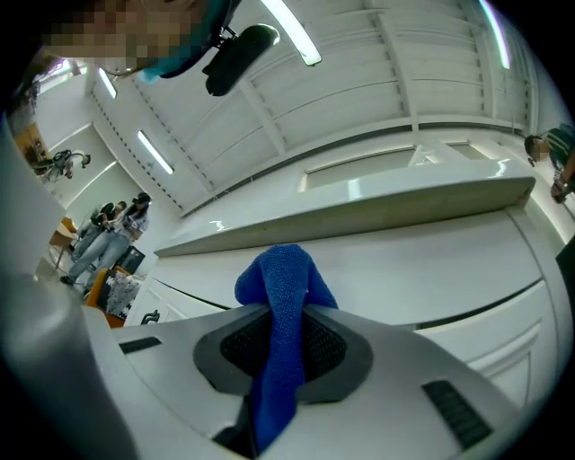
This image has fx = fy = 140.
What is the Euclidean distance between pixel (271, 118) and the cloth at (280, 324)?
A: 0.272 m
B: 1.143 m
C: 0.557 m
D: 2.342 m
D
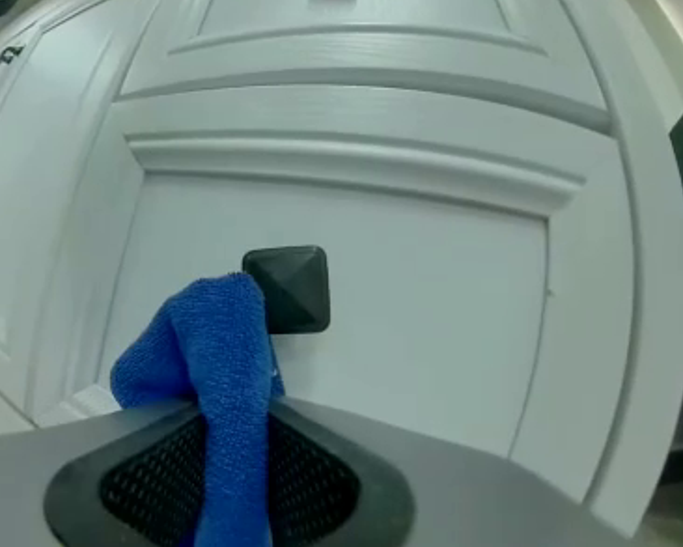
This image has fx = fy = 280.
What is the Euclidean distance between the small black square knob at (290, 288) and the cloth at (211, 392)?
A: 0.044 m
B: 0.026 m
A
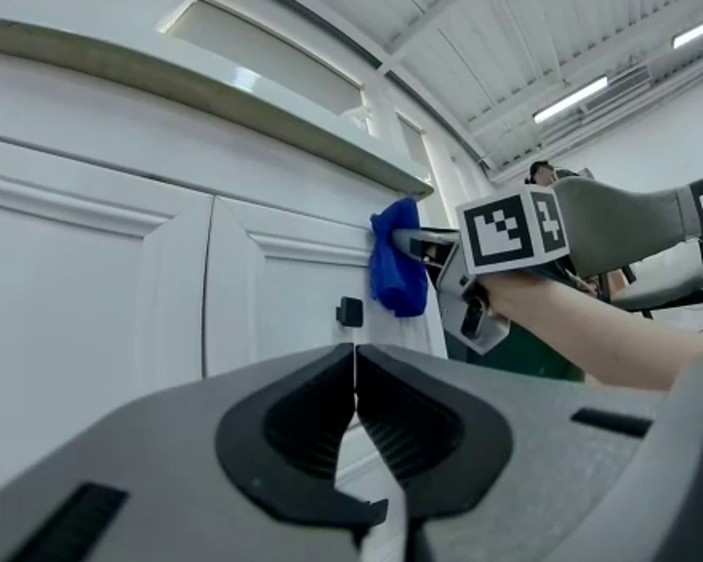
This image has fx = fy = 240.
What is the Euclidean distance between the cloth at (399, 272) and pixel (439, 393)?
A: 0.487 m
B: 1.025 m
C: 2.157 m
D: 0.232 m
D
